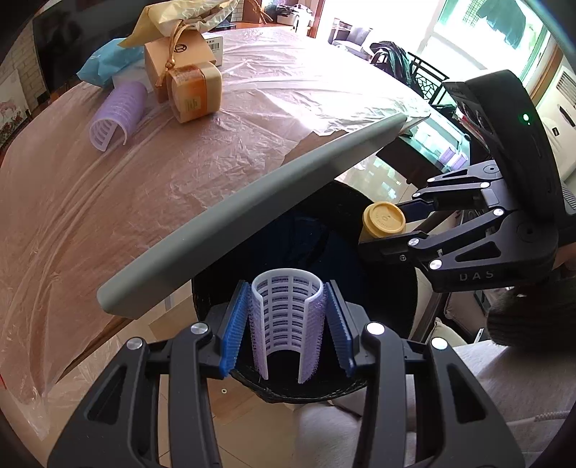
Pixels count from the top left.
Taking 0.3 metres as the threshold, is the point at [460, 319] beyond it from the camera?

Yes.

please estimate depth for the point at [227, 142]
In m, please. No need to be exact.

Around 0.14 metres.

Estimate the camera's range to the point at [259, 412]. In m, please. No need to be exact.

Around 0.31 metres.

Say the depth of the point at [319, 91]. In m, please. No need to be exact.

Around 0.20 metres.

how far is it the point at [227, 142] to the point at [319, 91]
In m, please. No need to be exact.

Around 0.14 metres.

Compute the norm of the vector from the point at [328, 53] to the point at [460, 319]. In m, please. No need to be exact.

Around 1.04 metres.

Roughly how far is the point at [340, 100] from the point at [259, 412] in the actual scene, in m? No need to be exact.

Around 0.50 metres.

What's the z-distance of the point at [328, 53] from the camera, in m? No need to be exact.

Around 0.31 metres.

